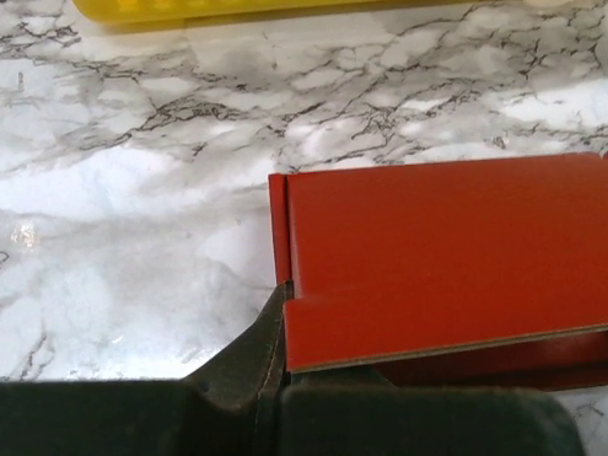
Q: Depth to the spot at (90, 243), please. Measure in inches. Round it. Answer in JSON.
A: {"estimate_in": 7}
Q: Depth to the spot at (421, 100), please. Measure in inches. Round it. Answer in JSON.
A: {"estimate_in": 9}
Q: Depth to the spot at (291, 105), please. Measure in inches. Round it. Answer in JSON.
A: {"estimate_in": 8}
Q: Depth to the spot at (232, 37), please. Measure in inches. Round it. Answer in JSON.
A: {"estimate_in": 9}
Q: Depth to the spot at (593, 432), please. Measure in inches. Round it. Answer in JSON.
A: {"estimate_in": 7}
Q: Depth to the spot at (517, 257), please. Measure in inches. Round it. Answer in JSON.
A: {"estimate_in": 4}
